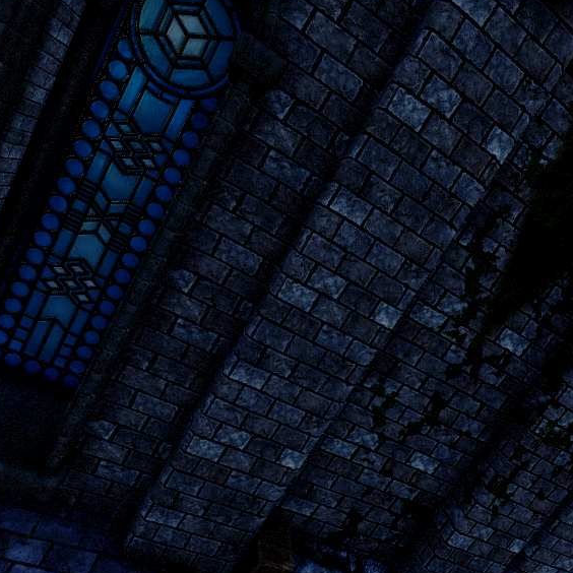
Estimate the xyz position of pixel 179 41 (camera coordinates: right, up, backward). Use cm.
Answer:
(-83, 191, -250)

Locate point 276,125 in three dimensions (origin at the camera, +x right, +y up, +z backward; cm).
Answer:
(-7, 117, -234)

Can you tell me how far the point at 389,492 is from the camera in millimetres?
3475

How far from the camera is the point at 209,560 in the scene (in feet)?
10.0

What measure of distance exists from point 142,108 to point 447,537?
16.4 ft

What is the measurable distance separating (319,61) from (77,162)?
2.05 metres

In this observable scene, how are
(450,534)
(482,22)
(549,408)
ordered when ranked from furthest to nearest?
1. (450,534)
2. (549,408)
3. (482,22)

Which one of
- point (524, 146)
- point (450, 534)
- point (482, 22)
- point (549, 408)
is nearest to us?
point (482, 22)

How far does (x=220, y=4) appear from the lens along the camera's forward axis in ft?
8.08

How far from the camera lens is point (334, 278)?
2.42 metres

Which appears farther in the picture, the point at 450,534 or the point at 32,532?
the point at 450,534

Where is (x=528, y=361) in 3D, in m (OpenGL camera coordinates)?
(2.44, -0.75, -3.21)

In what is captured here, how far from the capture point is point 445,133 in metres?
2.21

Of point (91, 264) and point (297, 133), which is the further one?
point (91, 264)

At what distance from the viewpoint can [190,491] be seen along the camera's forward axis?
2811 mm

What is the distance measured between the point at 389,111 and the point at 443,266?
139 centimetres

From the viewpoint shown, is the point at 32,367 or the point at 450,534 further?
the point at 450,534

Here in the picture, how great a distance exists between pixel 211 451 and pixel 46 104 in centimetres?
291

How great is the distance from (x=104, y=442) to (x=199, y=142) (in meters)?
2.70

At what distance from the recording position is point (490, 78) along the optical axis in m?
2.14

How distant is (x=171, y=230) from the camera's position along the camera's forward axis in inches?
86.8

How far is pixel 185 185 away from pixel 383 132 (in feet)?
4.53

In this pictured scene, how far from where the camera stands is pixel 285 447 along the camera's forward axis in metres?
2.80
